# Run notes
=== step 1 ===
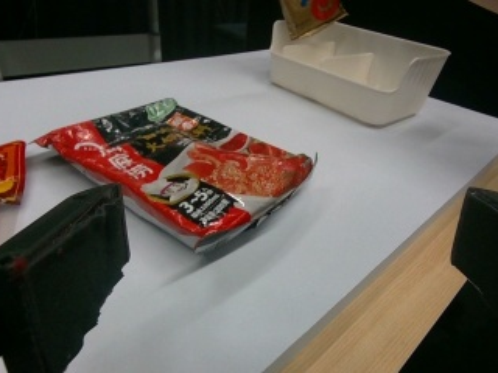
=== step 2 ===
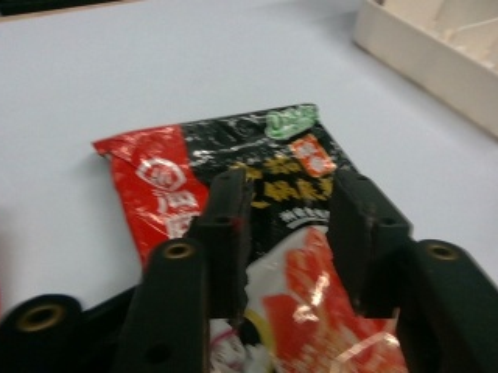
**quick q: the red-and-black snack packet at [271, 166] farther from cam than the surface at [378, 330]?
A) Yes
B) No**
A

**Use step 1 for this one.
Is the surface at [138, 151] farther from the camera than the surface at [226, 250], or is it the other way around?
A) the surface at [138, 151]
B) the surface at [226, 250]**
A

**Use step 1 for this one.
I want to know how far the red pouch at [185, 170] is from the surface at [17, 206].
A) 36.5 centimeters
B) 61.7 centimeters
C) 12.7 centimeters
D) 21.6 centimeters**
C

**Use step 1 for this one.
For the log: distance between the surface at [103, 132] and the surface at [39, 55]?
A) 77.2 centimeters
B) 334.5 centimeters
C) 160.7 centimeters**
C

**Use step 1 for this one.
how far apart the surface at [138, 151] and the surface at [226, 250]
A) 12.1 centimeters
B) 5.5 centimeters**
A

